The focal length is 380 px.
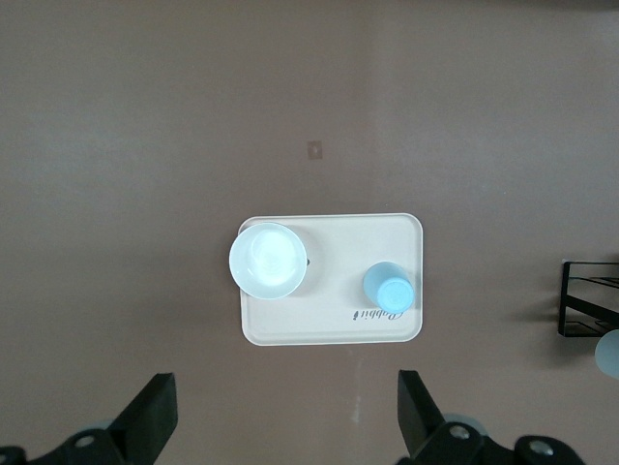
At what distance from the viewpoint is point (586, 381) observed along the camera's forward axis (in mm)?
659

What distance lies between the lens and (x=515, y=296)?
25.32 inches

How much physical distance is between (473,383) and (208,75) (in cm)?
68.9

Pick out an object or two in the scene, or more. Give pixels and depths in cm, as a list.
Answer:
- upside-down light blue cup (389, 288): 53.2 cm

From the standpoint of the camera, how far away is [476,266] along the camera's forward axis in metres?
0.637

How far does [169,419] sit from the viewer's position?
145 mm

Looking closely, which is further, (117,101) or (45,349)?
(45,349)

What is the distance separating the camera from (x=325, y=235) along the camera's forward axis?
62.8cm

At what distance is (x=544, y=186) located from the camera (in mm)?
625

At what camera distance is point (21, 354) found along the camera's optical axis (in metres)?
0.642

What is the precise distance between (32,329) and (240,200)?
42.4 centimetres

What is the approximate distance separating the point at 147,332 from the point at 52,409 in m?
0.221

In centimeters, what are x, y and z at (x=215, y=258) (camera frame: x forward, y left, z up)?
(63.0, 16.4, -3.6)

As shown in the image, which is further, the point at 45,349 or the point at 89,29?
the point at 45,349

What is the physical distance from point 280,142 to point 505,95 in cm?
37.6

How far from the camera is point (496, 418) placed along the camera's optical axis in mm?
664

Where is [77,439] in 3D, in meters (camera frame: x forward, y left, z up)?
(0.103, 0.065, -0.056)
